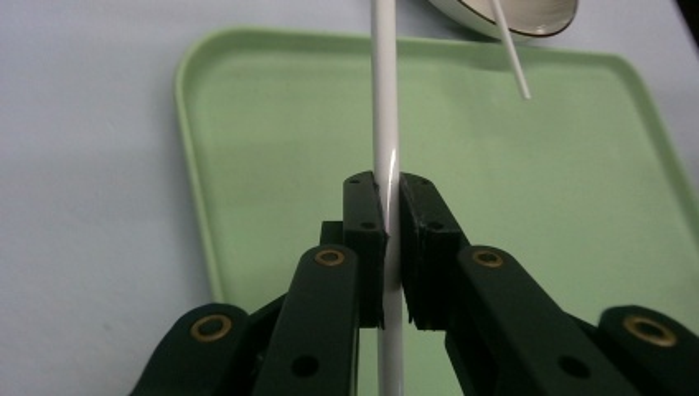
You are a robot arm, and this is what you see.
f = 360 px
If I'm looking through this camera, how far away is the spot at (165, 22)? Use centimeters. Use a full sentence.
Measured from the camera, the spot at (165, 22) is 15.2 cm away.
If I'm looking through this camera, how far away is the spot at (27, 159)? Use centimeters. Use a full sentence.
Measured from the camera, the spot at (27, 159) is 12.0 cm away.
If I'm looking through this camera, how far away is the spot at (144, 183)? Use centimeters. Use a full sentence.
Measured from the camera, the spot at (144, 183) is 13.3 cm away.
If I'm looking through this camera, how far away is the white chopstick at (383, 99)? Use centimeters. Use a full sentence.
Measured from the camera, the white chopstick at (383, 99) is 10.4 cm away.
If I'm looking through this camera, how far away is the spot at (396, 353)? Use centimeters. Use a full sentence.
Measured from the camera, the spot at (396, 353) is 9.6 cm away.
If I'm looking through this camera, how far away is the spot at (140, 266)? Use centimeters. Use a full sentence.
Measured from the camera, the spot at (140, 266) is 12.6 cm away.
